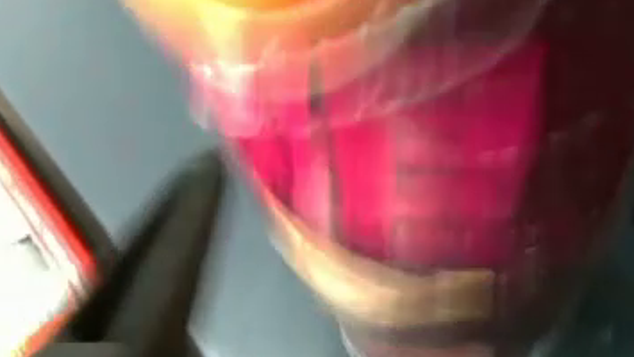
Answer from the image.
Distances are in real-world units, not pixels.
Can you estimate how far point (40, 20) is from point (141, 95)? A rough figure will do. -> A string stretched from point (141, 95) to point (40, 20) would measure 3 inches.
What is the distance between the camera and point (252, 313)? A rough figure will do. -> The range from the camera to point (252, 313) is 8 inches.
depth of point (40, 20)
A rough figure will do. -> The depth of point (40, 20) is 12 inches.
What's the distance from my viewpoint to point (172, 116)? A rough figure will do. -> From the lens, point (172, 116) is about 10 inches away.
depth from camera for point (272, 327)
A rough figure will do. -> In camera coordinates, point (272, 327) has a depth of 7 inches.
